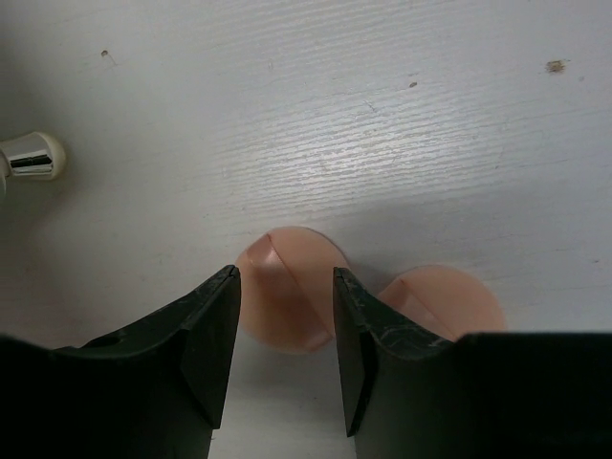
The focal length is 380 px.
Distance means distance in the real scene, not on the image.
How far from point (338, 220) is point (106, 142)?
12.7cm

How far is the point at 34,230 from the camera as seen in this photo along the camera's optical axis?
20.8cm

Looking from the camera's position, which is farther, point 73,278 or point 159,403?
point 73,278

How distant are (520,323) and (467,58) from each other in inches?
4.55

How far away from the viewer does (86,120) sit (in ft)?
0.637

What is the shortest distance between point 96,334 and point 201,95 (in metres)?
0.141

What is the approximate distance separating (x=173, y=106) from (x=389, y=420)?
0.170 metres

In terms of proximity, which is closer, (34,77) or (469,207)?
(469,207)

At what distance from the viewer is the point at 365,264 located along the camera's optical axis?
173 millimetres

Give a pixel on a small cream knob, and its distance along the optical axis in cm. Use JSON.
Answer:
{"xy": [29, 158], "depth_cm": 18.3}

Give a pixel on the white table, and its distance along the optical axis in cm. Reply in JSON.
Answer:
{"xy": [382, 115], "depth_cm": 16.5}

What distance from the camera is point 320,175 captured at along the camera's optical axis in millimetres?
173

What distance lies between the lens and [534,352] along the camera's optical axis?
0.033 meters

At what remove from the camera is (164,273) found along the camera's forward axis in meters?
0.194

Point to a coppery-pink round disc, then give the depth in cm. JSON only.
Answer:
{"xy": [292, 306], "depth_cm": 17.2}

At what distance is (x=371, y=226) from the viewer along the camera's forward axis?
17.0 cm

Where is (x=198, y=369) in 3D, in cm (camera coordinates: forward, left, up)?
(9.7, 2.6, -3.5)

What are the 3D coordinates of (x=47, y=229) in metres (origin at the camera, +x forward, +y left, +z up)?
(0.206, 0.139, 0.002)

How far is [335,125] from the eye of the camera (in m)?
0.169

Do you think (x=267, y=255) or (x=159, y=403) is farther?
(x=267, y=255)
